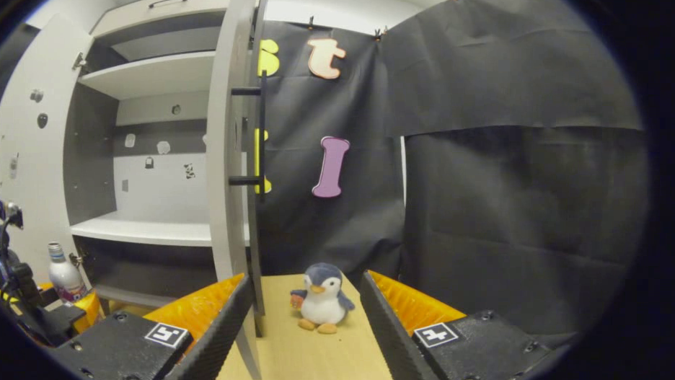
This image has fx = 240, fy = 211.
The depth of pixel x=314, y=94 is 885 millimetres.
In this image, the depth of the small penguin toy at x=321, y=296 is roughly 526 millimetres.
From where the picture was taken, pixel x=426, y=139 is about 812 millimetres away.
From where the picture was taken, pixel x=290, y=246 is about 919 millimetres away.
From the viewpoint of this photo, pixel x=273, y=340 is 463 millimetres away.
Looking at pixel x=301, y=288 and pixel x=376, y=27, what sits nearer the lens is pixel x=301, y=288.
The depth of pixel x=280, y=340 is 467 millimetres.
